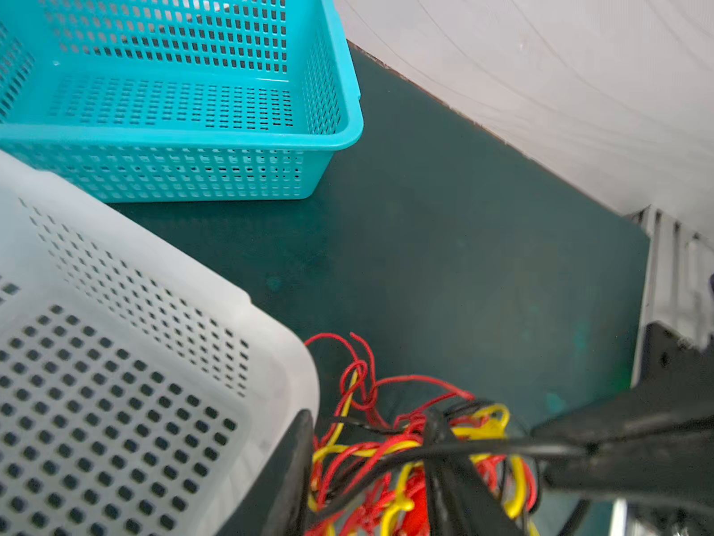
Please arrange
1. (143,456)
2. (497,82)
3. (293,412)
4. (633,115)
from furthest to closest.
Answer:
1. (497,82)
2. (633,115)
3. (143,456)
4. (293,412)

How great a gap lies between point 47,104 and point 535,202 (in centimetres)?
58.2

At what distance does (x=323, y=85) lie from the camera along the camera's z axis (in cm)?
31.8

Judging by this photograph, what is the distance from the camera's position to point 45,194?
0.171 metres

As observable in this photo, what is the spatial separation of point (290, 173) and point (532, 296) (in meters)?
0.287

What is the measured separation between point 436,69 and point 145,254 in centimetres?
52.6

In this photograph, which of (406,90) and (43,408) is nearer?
(43,408)

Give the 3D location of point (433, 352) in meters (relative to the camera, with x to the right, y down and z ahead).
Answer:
(0.072, 0.073, 0.281)

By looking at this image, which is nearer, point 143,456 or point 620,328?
point 143,456

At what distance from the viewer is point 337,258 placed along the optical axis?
30.8 centimetres

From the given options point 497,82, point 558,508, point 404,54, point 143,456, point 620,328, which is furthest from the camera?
point 404,54

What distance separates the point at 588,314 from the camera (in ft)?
1.098

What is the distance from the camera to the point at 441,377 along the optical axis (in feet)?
0.894

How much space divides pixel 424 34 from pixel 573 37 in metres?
0.218

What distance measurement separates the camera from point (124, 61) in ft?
1.184

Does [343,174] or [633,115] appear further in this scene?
[633,115]

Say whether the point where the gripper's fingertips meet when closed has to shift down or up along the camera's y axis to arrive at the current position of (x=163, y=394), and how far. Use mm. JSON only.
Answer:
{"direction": "down", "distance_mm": 37}

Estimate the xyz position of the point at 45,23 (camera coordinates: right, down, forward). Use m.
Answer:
(-0.336, -0.247, 0.326)

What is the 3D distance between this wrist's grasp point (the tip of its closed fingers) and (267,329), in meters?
0.082

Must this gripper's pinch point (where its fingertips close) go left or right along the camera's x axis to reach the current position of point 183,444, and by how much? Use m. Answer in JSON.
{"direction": "left", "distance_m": 0.122}

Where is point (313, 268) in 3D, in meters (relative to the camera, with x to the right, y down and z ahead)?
(-0.043, 0.000, 0.298)

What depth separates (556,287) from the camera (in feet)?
1.127

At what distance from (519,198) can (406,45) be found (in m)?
0.324

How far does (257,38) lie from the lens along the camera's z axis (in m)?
0.377

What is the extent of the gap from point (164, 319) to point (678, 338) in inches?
20.08

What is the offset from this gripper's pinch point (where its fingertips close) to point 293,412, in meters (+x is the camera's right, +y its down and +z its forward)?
(-0.033, 0.016, 0.048)

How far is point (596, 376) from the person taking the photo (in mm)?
301
